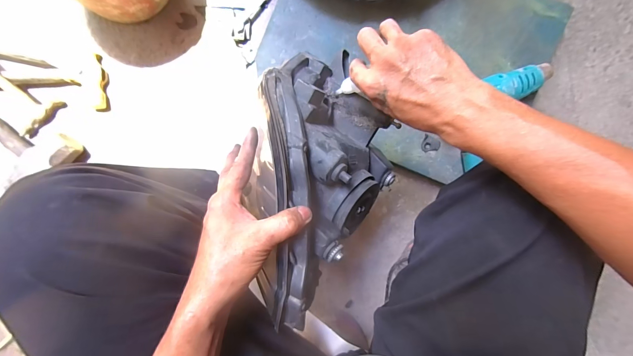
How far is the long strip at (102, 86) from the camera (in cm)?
63.5
